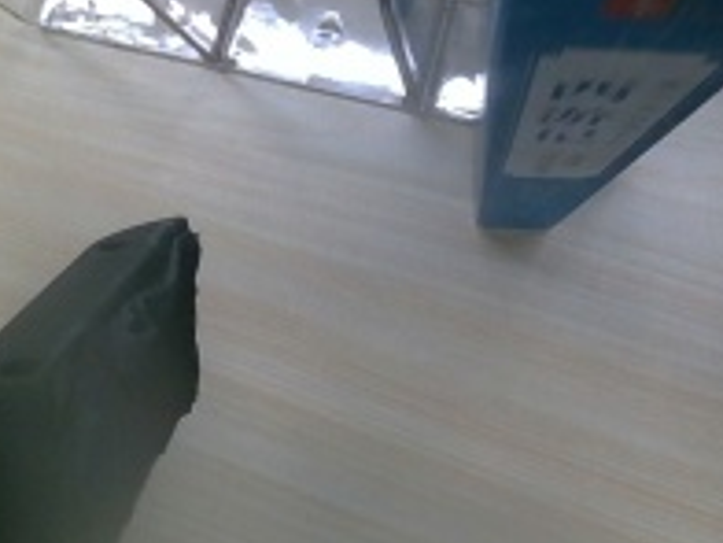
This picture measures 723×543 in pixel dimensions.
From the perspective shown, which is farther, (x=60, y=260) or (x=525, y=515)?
(x=60, y=260)

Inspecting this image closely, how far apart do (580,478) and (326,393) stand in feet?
0.310

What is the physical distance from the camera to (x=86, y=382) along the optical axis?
7.4 cm

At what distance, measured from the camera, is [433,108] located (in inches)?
11.51

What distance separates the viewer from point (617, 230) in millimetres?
282

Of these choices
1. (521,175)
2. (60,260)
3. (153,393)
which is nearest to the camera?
(153,393)

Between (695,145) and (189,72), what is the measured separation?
190mm

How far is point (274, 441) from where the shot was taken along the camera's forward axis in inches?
11.75

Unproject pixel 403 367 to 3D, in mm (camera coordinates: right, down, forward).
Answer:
(16, 34, 292)

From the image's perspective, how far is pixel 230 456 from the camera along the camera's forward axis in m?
0.301

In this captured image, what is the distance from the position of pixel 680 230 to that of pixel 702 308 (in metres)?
0.028

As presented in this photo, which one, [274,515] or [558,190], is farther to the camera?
[274,515]

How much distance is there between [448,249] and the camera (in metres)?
0.290

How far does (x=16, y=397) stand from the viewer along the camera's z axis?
67mm

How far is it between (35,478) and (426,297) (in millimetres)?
228

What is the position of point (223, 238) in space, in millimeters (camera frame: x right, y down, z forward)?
(-51, -13, 304)

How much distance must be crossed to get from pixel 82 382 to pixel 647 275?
24.2 cm

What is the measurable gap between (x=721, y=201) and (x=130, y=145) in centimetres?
22.0

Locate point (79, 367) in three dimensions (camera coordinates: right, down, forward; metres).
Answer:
(-0.025, 0.008, 0.073)

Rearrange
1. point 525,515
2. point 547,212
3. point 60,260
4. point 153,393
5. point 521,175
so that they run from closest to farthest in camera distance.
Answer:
point 153,393 → point 521,175 → point 547,212 → point 525,515 → point 60,260

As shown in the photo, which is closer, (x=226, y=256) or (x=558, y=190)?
(x=558, y=190)

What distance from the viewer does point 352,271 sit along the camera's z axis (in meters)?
0.296

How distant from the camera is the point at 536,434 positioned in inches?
11.16
